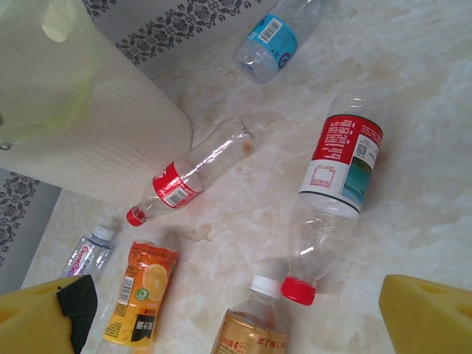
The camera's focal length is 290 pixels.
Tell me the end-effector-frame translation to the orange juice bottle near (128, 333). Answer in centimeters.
13.0 to the left, then 24.7 down, then 16.5 forward
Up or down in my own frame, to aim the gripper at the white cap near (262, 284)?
down
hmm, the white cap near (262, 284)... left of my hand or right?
right
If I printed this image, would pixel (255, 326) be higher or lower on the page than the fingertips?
lower
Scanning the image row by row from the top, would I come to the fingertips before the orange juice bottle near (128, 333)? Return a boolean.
true
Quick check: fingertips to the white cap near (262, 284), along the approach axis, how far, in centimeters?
14.6
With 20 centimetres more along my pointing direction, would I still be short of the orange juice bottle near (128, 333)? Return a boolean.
false
